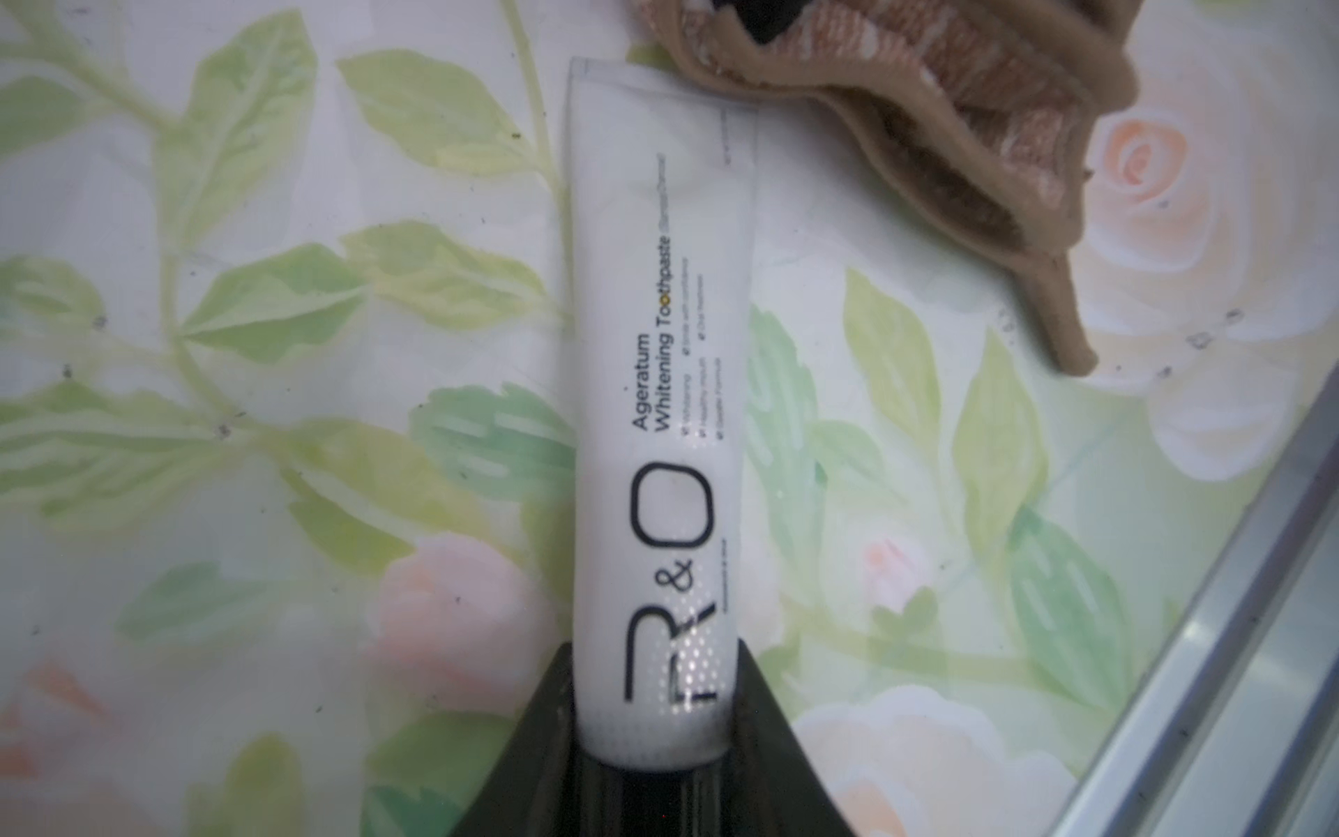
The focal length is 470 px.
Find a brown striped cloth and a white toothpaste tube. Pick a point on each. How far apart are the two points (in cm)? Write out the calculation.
Brown striped cloth: pixel (969, 91), depth ≈ 9.7 cm
White toothpaste tube: pixel (662, 141), depth ≈ 10.5 cm
Difference in the image plane ≈ 6.4 cm
Depth difference = 10.5 - 9.7 = 0.8 cm
Straight-line distance = √(difference in the image plane² + depth difference²) = √(6.4² + 0.8²) = 6.4 cm
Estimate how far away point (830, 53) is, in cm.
9.6
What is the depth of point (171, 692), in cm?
8.9
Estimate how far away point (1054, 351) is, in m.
0.122
